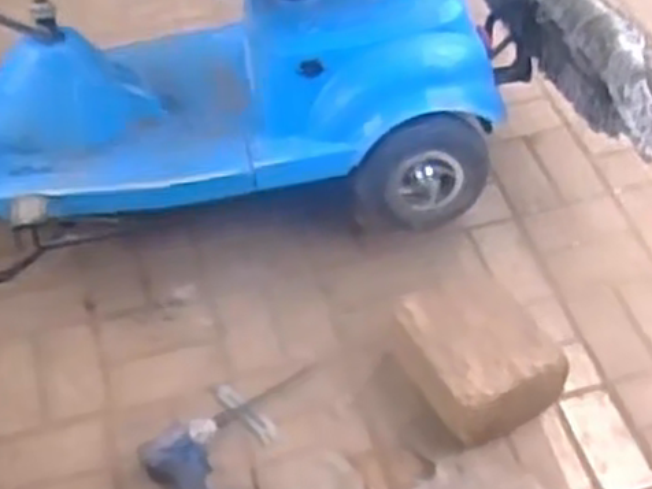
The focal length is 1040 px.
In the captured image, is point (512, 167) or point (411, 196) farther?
point (512, 167)

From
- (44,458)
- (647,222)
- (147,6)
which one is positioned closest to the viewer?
(44,458)

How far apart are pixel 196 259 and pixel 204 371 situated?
239 mm

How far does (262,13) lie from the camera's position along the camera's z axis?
1.77 meters

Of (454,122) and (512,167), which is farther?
(512,167)

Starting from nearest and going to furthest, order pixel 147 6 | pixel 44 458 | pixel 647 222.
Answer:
pixel 44 458, pixel 647 222, pixel 147 6

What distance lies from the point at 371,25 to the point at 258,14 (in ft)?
0.72

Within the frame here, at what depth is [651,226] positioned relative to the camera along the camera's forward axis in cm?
178.7

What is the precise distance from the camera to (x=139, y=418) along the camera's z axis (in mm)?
1613

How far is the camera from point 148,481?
1.53 m

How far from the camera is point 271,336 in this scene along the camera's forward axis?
1682mm

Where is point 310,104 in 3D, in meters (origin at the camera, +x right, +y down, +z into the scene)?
(-0.025, -0.223, 1.667)

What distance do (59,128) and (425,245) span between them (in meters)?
0.65

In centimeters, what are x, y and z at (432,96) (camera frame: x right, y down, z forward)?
(17.2, -23.9, 168.0)

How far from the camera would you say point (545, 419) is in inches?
61.82

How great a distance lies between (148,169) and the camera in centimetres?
170.3

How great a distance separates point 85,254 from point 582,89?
888mm

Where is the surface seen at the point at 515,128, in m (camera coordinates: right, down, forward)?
(0.358, -0.219, 1.949)

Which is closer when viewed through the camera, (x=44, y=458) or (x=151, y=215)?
(x=44, y=458)

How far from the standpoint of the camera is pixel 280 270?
1791mm

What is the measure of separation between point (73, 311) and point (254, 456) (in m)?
0.46

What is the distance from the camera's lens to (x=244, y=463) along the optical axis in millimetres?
1514

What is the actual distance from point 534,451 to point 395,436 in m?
0.21
